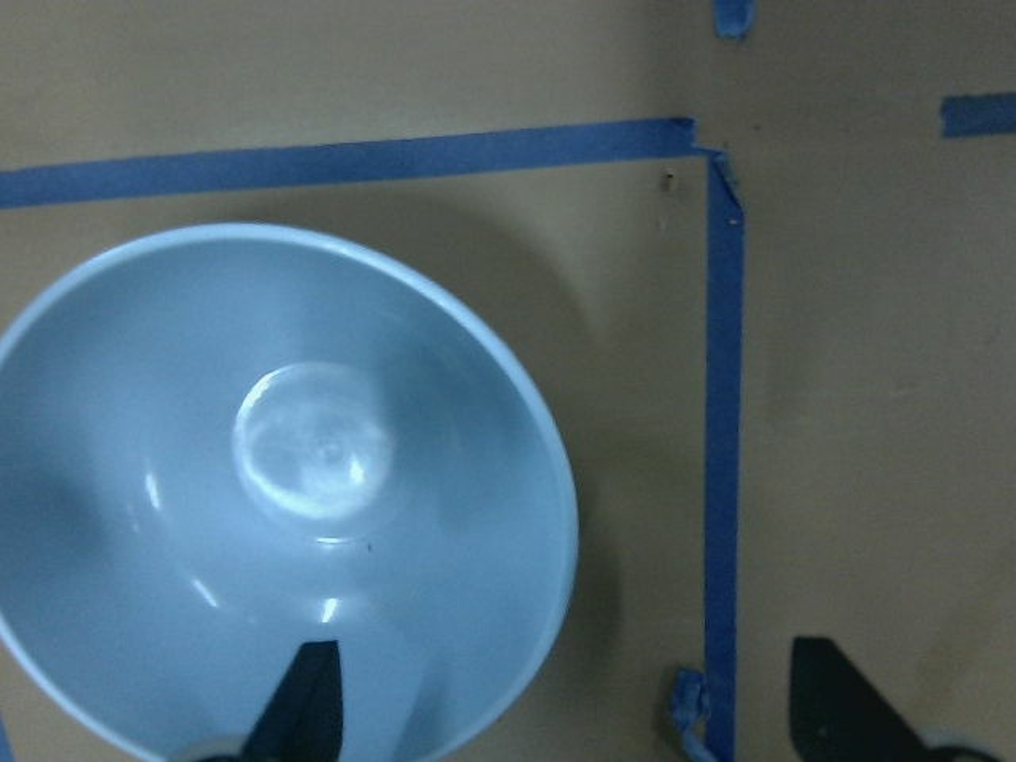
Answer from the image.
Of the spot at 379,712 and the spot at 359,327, the spot at 379,712 is higher.
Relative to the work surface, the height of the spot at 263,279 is 29 mm.
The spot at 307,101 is 0 mm above the work surface.
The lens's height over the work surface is 198 mm.
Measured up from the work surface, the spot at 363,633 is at 20 mm.
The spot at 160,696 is 42 mm above the work surface.
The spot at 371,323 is 17 mm above the work surface.
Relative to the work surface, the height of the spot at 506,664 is 49 mm.
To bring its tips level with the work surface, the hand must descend 60 mm.
